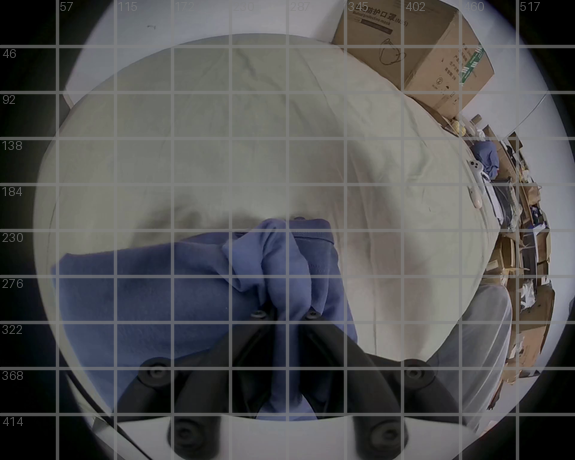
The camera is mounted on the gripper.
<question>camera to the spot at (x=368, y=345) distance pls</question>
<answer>12.5 cm.</answer>
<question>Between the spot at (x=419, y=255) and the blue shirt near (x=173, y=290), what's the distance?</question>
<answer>24.8 cm.</answer>
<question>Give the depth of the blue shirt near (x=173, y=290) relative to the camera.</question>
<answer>9.8 cm.</answer>
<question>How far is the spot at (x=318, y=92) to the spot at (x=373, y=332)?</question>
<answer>35.4 cm.</answer>
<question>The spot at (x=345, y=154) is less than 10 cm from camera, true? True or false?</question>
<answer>False.</answer>
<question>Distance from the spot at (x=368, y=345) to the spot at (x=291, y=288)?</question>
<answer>10.5 cm.</answer>
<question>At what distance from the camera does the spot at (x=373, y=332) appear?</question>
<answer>12.9 cm.</answer>
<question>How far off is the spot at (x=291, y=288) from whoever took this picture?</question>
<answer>10.1 cm.</answer>
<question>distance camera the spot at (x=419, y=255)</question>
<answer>16.3 cm.</answer>
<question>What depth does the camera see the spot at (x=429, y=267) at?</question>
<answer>16.2 cm.</answer>
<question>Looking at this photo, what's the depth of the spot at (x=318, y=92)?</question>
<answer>22.9 cm.</answer>
